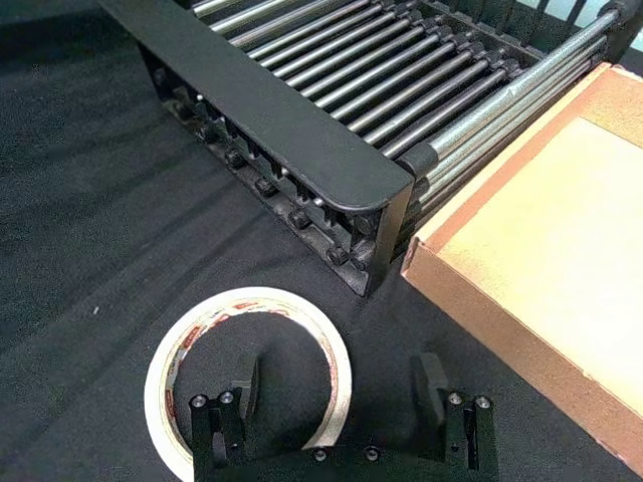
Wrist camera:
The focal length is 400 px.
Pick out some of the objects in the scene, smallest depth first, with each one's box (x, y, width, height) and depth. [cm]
white tape roll: [145, 287, 207, 195], 17.1 cm
brown cardboard box: [403, 64, 240, 412], 22.2 cm

